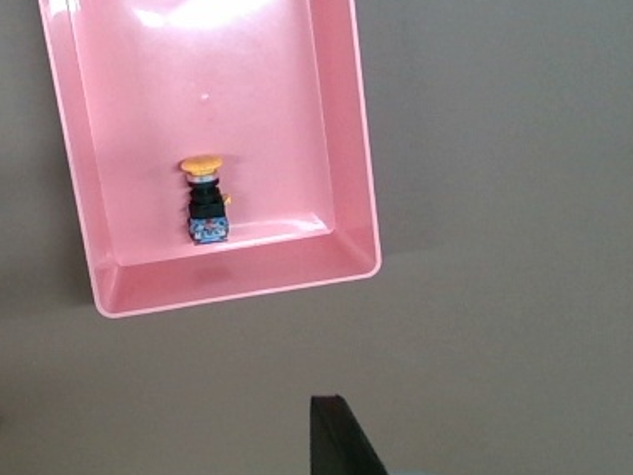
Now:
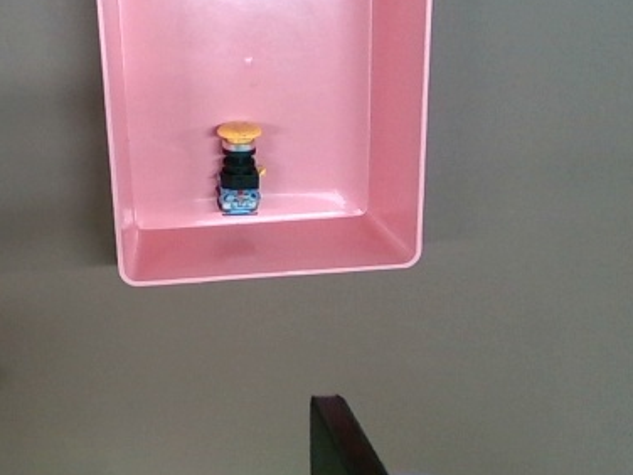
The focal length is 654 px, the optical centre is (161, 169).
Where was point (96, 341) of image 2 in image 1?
[90, 378]
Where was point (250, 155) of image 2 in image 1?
[214, 185]
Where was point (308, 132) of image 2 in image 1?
[269, 159]
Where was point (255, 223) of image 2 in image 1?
[228, 249]
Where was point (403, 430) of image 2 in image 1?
[401, 443]
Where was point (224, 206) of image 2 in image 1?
[196, 236]
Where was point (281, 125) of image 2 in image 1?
[243, 154]
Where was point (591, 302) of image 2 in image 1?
[569, 298]
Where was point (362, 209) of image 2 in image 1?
[330, 227]
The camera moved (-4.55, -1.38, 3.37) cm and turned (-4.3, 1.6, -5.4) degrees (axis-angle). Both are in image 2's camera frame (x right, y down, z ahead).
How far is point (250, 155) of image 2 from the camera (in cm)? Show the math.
In image 1: (214, 185)
Lens distortion: small
With the camera's turn undone = (214, 185) rotated by (4.3, -1.6, 5.4) degrees = (196, 140)
Parallax in x = 196 - 250 = -54 px
Pixels from centre = 196 - 161 = 35 px
Depth = (focal length × move right - pixels from centre × move ahead) / parallax = (654 × (-4.55) - 35 × 3.37) / (-54) = (-2975.7 - 117.95) / (-54) = -3093.65 / (-54) = 57.3 cm
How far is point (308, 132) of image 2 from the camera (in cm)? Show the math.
In image 1: (269, 159)
Lens distortion: small
With the camera's turn undone = (269, 159) rotated by (4.3, -1.6, 5.4) degrees = (253, 119)
Parallax in x = 253 - 308 = -55 px
Pixels from centre = 253 - 161 = 92 px
Depth = (focal length × move right - pixels from centre × move ahead) / parallax = (654 × (-4.55) - 92 × 3.37) / (-55) = (-2975.7 - 310.04) / (-55) = -3285.74 / (-55) = 59.7 cm
